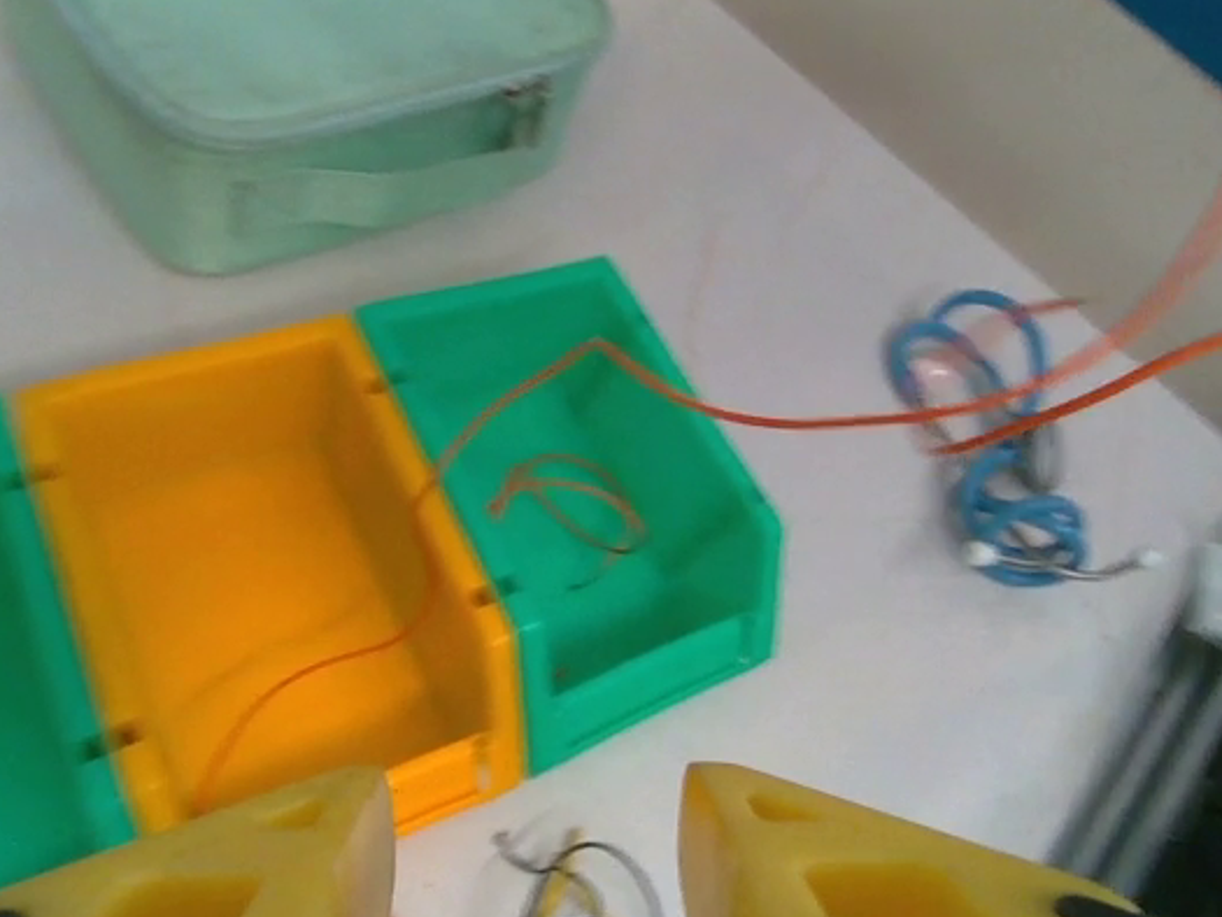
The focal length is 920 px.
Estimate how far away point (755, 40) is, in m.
0.657
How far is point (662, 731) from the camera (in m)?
0.383
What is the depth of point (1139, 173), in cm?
59.2
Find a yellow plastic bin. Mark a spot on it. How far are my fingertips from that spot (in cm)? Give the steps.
Where the fingertips would meet: pixel (535, 811), depth: about 9.4 cm
Yellow plastic bin: pixel (226, 485), depth: about 37.9 cm
Forward = object depth - fingertip depth = 37.9 - 9.4 = 28.5 cm
Right of the fingertips: about -12.3 cm
Down from the fingertips: about -2.9 cm
Straight-line distance = sqrt(forward^2 + right^2 + down^2) = sqrt(28.5^2 + (-12.3)^2 + (-2.9)^2) = 31.2 cm
